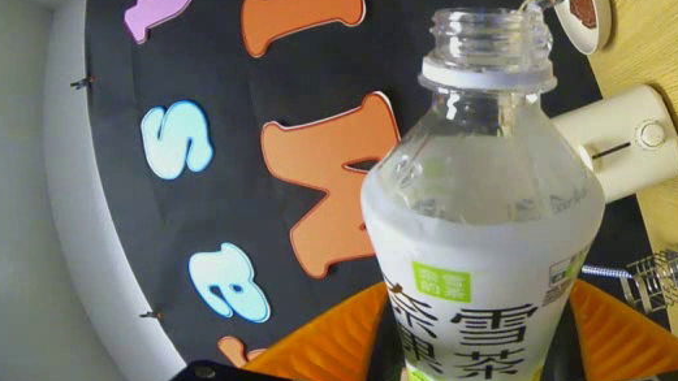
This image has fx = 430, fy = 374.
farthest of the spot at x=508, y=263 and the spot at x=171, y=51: the spot at x=171, y=51
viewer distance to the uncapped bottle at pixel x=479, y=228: 8.3 centimeters
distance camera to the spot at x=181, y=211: 111.0 centimeters
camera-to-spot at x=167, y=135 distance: 110.0 centimeters
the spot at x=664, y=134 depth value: 33.7 centimeters
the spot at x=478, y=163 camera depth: 8.6 centimeters
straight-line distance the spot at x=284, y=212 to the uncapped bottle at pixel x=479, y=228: 87.1 centimeters
